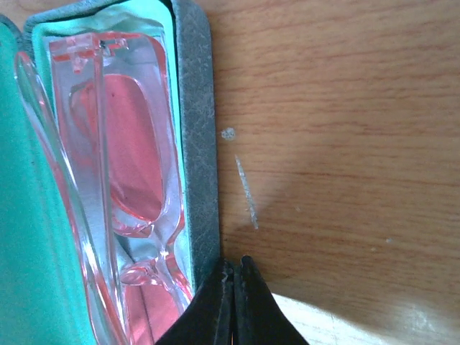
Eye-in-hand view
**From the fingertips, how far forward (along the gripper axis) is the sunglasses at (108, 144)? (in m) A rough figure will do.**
Approx. 0.03 metres

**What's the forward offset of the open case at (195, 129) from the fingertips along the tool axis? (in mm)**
Approx. 5 millimetres

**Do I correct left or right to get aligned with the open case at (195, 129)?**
Left

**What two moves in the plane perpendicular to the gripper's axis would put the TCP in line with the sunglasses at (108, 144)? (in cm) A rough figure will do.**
Left 5 centimetres; up 3 centimetres

